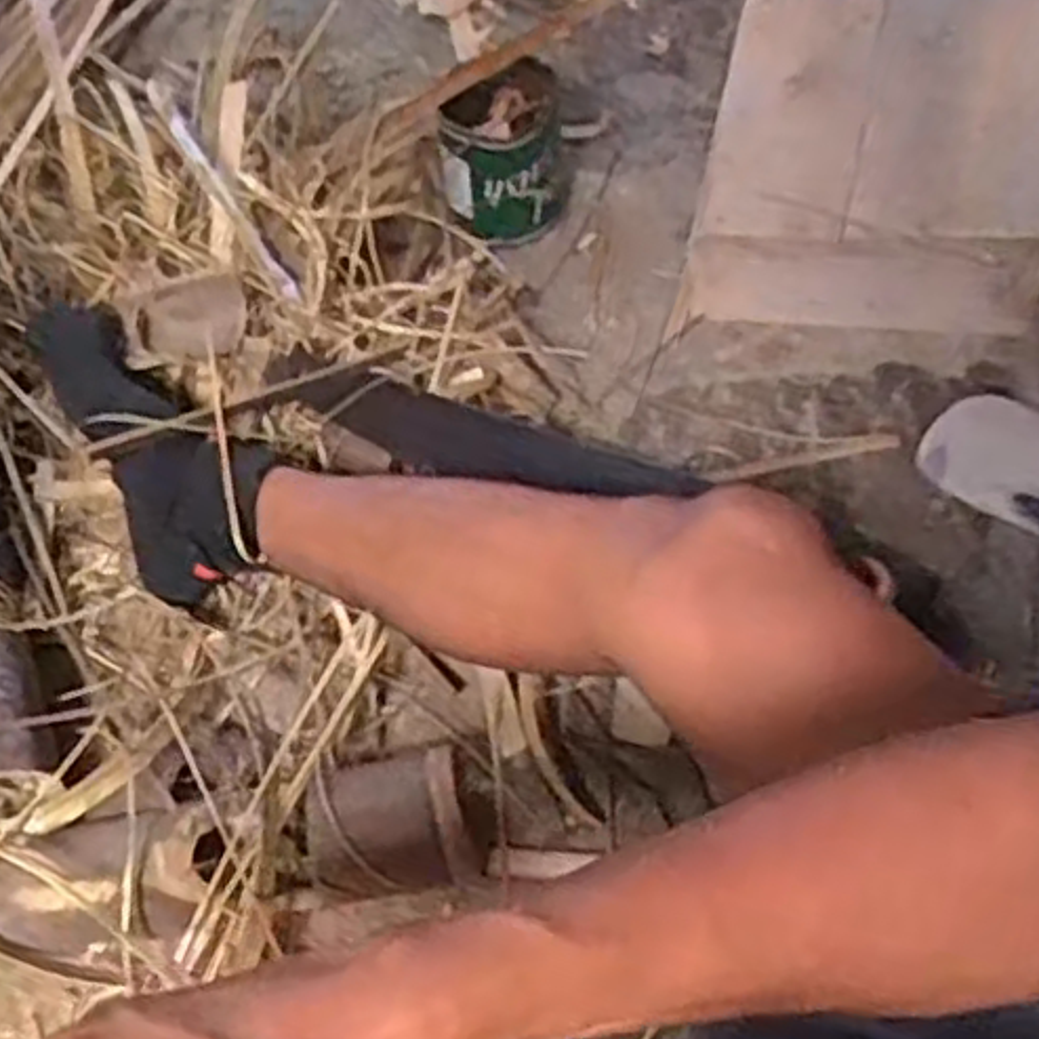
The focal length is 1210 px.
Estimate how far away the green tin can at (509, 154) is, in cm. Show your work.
Opposite edges: (512, 64), (510, 249)
Real span: about 15.2 cm
Apparent span = sqrt((512 - 510)^2 + (249 - 64)^2) = 185 px
Distance = focal length * real span / apparent span = 1210 * 15.2 / 185 = 99.4 cm
